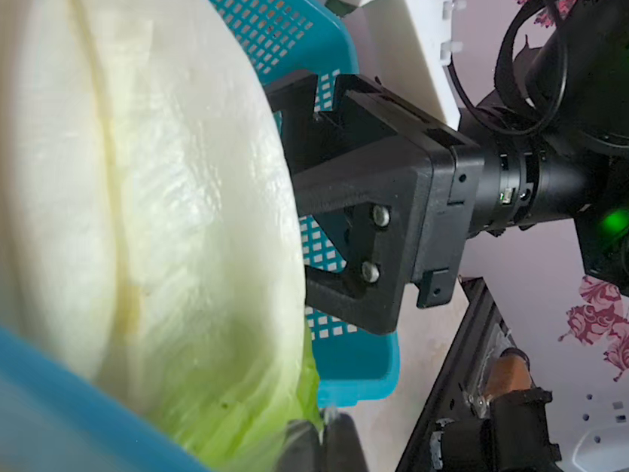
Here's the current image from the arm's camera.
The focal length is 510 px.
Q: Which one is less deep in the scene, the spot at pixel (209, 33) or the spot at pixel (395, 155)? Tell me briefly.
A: The spot at pixel (209, 33) is the nearer one.
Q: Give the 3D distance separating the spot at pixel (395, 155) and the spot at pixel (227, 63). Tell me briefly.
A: Around 8.4 centimeters, point to point.
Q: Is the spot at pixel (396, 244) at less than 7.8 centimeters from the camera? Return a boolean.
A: False
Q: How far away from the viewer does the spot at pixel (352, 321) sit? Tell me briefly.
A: It's roughly 19.1 centimeters from the lens.
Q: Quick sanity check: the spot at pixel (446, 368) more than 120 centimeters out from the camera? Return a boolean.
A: False
